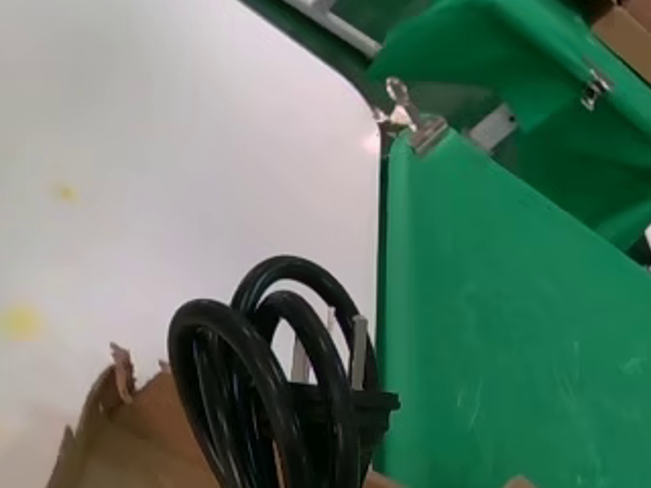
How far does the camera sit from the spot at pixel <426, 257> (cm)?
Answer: Depth: 58.9 centimeters.
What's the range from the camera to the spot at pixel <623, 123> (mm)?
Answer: The depth is 1247 millimeters.
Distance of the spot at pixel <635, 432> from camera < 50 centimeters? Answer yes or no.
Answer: no
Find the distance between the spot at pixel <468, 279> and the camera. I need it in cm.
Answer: Roughly 60.7 centimeters.
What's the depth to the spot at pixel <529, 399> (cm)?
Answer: I'd estimate 56.6 centimeters.
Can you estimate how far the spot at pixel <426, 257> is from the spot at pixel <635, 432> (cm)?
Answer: Estimated: 22.1 centimeters.
